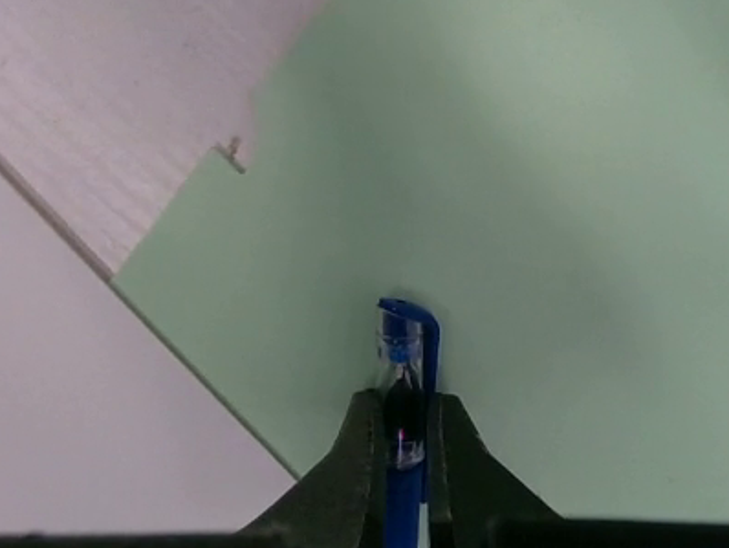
### I'd like the distance from the camera to the pale green clipboard at column 605, row 257. (Unit: mm)
140mm

### I'd like the distance from the camera to the slim blue ballpoint pen at column 402, row 376. (Unit: mm)
142mm

### In three-dimensional space, how far apart are the point at column 570, row 462 and the pale green clipboard at column 605, row 257, in mm?
49mm

### Estimate, in the real 3D scene, the distance from the slim blue ballpoint pen at column 402, row 376 to the point at column 502, row 79. (Unit: mm)
59mm

### Say the depth of the point at column 244, row 39. (Unit: mm)
124mm

### What depth does the camera see the point at column 387, row 154 at, in mm?
131mm

